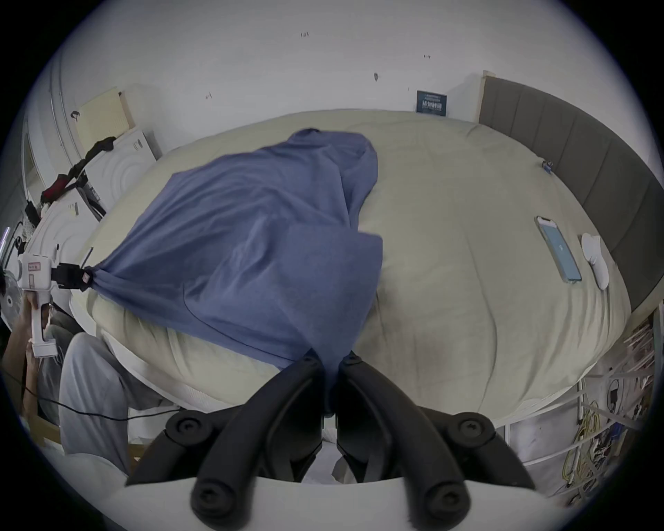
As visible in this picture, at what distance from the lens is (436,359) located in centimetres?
14.7

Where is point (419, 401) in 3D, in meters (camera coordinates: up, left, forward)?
(-0.114, -0.073, 0.129)

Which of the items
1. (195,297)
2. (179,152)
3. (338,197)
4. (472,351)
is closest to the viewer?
(472,351)

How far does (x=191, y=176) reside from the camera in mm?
407

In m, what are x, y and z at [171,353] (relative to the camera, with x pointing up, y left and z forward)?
(-0.107, 0.197, 0.172)

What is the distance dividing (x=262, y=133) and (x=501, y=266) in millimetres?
779

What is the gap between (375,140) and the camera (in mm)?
419

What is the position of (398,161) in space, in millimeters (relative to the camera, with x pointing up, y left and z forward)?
(210, -134, 344)

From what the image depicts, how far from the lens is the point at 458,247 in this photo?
0.698 feet

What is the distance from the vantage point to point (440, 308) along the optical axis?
0.569 feet

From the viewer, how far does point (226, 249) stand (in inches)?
9.54

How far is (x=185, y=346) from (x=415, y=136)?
660 mm

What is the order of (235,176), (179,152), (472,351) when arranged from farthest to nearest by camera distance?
1. (179,152)
2. (235,176)
3. (472,351)

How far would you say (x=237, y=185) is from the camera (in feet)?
1.102

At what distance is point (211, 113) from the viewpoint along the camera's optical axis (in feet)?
2.736

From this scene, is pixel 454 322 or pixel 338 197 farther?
pixel 338 197

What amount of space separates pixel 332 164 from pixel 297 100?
896 millimetres

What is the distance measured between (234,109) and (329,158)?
106.1 cm

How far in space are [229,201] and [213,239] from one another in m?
0.084

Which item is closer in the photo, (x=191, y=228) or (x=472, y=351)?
(x=472, y=351)

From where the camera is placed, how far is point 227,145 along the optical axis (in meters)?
0.580

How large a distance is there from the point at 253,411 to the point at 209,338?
16.3cm

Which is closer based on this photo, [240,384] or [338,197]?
[240,384]
